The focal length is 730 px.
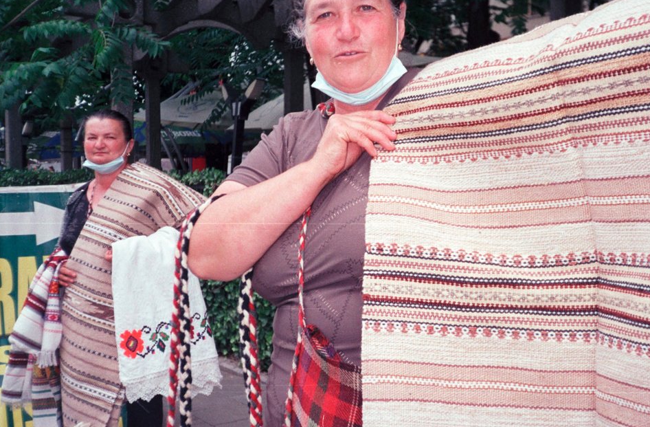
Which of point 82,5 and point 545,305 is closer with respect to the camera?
point 545,305

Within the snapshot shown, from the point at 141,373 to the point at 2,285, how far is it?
146 centimetres

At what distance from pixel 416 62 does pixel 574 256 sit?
7.07 m

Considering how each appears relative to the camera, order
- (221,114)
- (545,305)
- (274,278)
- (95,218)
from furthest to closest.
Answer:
(221,114)
(95,218)
(274,278)
(545,305)

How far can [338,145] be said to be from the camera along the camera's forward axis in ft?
4.78

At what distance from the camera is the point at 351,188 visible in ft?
4.90

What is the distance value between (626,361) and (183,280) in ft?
3.00

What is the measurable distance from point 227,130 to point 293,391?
16.7 m

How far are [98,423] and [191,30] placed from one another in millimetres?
7445

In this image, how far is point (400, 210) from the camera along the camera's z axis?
53.4 inches

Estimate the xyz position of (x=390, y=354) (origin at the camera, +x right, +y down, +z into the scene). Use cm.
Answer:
(12, 25, 130)

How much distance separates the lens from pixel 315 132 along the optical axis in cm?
170

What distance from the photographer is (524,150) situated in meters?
1.29

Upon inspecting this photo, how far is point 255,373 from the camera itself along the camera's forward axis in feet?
5.35

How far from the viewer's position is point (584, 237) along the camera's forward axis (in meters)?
1.23

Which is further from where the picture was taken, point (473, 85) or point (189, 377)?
point (189, 377)

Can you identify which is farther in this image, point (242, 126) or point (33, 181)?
point (33, 181)

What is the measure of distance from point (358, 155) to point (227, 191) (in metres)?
0.34

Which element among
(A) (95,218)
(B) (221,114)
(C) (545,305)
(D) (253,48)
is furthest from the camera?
(B) (221,114)

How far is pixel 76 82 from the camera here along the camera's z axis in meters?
6.19

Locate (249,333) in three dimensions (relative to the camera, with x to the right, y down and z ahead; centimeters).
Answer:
(-17, 27, 164)

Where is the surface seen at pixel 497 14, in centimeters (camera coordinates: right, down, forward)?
(234, -269, 967)

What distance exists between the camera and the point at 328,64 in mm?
1646
